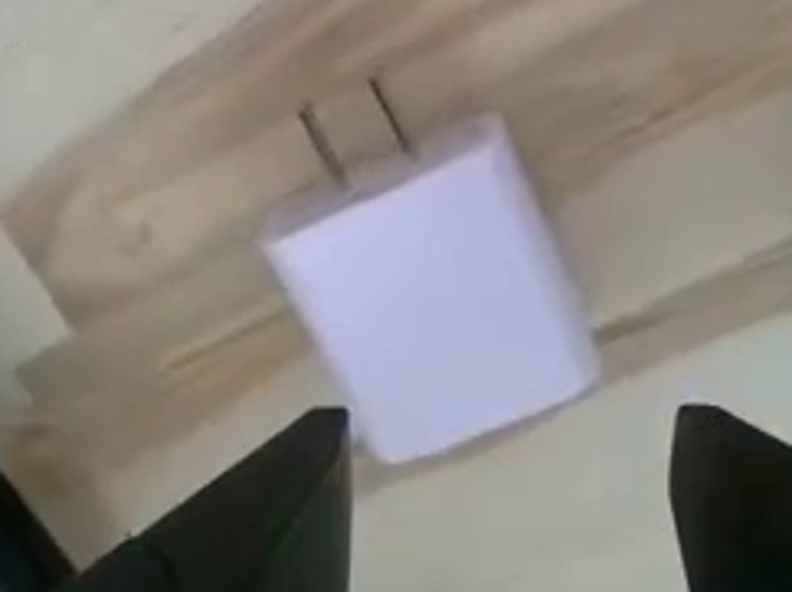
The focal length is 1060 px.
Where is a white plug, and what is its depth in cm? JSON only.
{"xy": [436, 286], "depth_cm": 17.0}
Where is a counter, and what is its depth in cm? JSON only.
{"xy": [747, 1], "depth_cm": 17.3}
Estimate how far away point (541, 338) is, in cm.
17.4
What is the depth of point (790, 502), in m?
0.08
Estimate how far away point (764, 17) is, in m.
0.17
